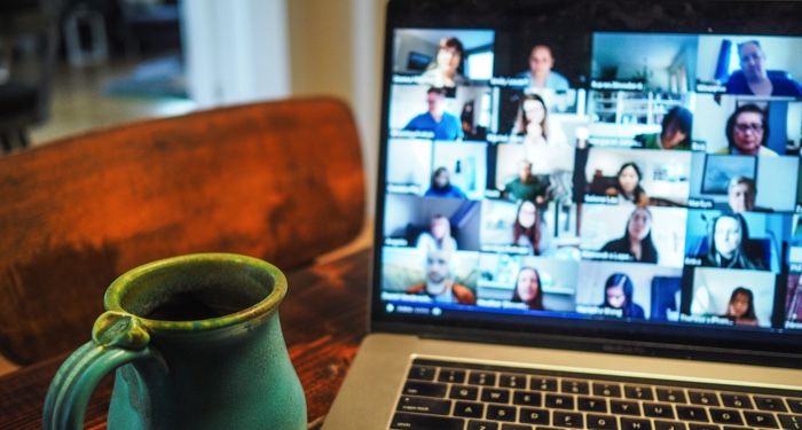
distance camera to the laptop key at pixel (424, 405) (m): 0.64
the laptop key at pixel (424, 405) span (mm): 28
